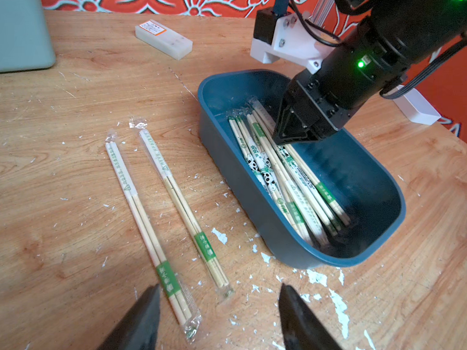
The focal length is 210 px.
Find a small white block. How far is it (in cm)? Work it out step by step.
Position in the image: (164, 39)
Edge pixels: (138, 25), (189, 53)
Apparent size = sqrt((189 - 138)**2 + (53 - 25)**2) = 58 px
Real size ~ 10.3 cm
Depth = focal length * real size / apparent size = 210 * 10.3 / 58 = 37.3 cm
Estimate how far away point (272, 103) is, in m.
0.336
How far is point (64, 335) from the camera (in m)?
0.153
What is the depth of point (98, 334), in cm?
15.8
